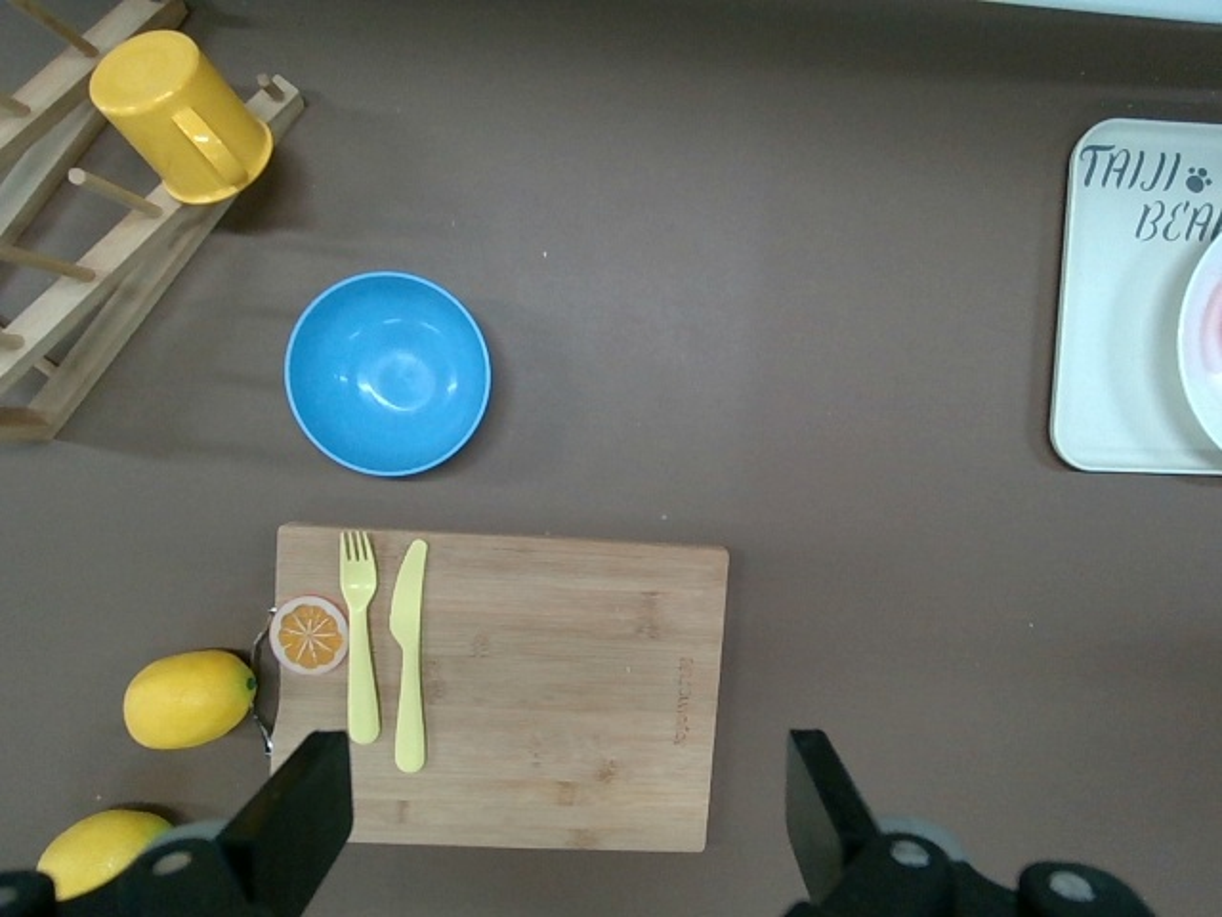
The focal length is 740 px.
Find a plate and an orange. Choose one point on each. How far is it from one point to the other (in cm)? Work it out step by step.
Plate: at (388, 367), depth ≈ 52.5 cm
Orange: at (308, 635), depth ≈ 53.3 cm
Gap across the image ≈ 20.2 cm
Depth gap = 53.3 − 52.5 = 0.8 cm
Straight-line distance = √(gap across the image² + depth gap²) = √(20.2² + 0.8²) = 20.2 cm
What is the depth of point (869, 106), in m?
0.547
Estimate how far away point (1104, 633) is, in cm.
58.9
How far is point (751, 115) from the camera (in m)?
0.542
